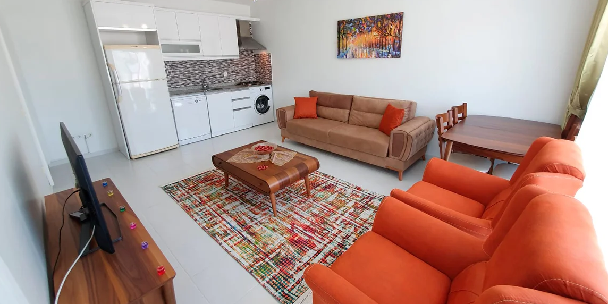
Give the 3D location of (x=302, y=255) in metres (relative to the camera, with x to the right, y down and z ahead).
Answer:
(-0.02, 0.82, 2.05)

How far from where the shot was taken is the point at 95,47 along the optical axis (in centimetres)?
379

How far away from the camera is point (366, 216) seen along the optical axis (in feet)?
8.21

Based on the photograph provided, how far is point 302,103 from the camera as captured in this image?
14.9 ft

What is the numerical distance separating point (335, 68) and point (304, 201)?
8.68 ft

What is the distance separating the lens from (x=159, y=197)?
2.91 m

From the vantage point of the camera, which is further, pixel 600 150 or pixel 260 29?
pixel 260 29

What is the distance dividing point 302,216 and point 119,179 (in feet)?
8.35

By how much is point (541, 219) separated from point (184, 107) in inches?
187

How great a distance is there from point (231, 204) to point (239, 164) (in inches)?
17.5

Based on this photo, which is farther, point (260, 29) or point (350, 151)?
point (260, 29)

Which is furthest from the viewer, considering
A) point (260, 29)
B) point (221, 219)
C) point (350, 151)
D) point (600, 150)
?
point (260, 29)

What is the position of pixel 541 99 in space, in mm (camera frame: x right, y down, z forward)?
(2506, -556, 2770)

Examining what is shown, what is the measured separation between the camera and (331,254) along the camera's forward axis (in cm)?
205

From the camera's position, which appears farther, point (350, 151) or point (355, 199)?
point (350, 151)

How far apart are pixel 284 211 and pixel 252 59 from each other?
4348 millimetres

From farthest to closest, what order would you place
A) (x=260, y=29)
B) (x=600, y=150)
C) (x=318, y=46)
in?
1. (x=260, y=29)
2. (x=318, y=46)
3. (x=600, y=150)

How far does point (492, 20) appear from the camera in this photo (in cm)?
288

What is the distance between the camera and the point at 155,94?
13.2 feet

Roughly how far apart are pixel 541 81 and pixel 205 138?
16.1 feet

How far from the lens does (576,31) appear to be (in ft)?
8.15

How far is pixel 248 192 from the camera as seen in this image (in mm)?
3013

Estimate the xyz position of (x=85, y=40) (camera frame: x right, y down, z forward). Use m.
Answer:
(-3.24, -1.65, 3.83)
